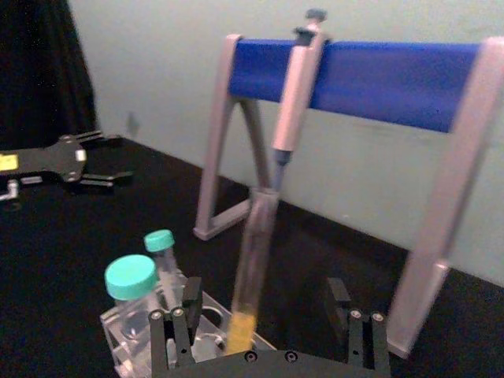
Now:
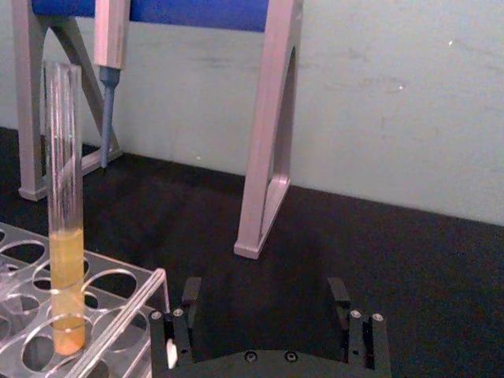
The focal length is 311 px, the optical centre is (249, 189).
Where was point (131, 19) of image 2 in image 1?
[310, 107]
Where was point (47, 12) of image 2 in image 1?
[240, 93]
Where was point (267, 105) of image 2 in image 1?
[440, 207]
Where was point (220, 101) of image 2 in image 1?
[377, 167]
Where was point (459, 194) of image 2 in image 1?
out of view
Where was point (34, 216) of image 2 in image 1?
[203, 252]
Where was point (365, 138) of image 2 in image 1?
out of view
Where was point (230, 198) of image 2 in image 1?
[376, 269]
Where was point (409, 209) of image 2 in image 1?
out of view
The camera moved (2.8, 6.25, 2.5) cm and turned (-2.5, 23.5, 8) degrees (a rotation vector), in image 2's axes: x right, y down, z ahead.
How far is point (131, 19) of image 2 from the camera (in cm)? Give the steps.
In image 1: (310, 107)
Lens distortion: small
Corrected for the turn = (310, 107) rotated by (2.5, -23.5, -8) degrees = (167, 92)
Disparity in y = 92 - 19 = 73 px
Pixels from centre = 92 - 189 = -97 px
Depth = (focal length · move down - pixels from centre · move ahead) / disparity = (311 · 6.25 - (-97) · 2.5) / 73 = (1943.75 - (-242.5)) / 73 = 2186.25 / 73 = 29.9 cm
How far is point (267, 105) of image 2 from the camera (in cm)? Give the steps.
In image 1: (440, 207)
Lens distortion: small
Corrected for the turn = (440, 207) rotated by (2.5, -23.5, -8) degrees = (293, 177)
Disparity in y = 177 - 105 = 72 px
Pixels from centre = 177 - 189 = -12 px
Depth = (focal length · move down - pixels from centre · move ahead) / disparity = (311 · 6.25 - (-12) · 2.5) / 72 = (1943.75 - (-30)) / 72 = 1973.75 / 72 = 27.4 cm
